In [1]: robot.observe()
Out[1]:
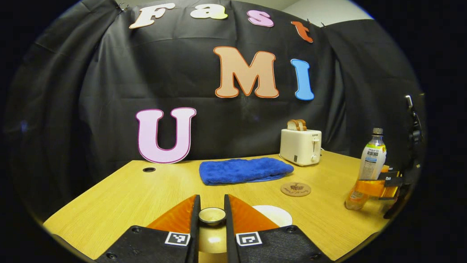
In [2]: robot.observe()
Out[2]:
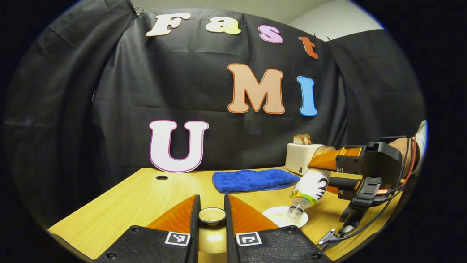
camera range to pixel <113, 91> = 54.2 centimetres.
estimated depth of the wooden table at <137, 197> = 30.0 centimetres.
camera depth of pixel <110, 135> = 52.2 centimetres.
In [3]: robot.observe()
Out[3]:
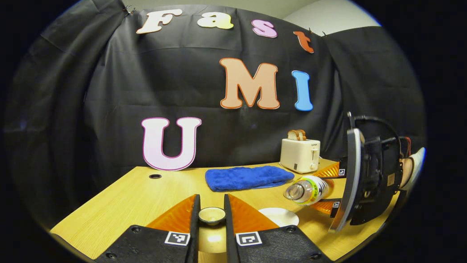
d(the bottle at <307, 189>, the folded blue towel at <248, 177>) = 33.8 centimetres.
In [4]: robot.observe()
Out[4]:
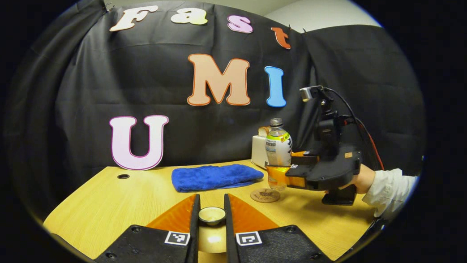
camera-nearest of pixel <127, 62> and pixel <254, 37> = Pixel <127, 62>.
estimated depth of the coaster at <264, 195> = 39.1 centimetres.
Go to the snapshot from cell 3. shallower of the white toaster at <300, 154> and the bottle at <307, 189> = The bottle.
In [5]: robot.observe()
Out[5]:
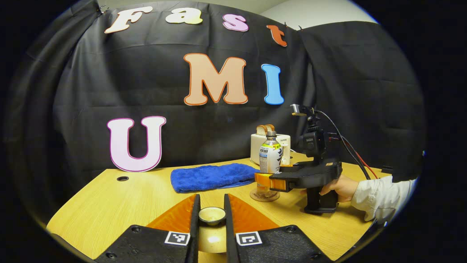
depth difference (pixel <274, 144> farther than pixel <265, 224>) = 26.9 centimetres.
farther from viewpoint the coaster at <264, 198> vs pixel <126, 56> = Pixel <126, 56>.
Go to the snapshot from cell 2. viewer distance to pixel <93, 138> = 44.8 centimetres.
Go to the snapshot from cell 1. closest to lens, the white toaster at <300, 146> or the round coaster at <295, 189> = The round coaster.
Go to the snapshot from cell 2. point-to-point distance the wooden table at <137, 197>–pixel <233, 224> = 37.0 centimetres.
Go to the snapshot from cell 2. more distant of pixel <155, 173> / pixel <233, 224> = Pixel <155, 173>.
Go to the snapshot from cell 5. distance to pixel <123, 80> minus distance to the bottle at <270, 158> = 18.7 centimetres.
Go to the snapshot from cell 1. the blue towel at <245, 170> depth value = 47.4 centimetres.
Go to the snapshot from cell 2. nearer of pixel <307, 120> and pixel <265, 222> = Pixel <265, 222>.
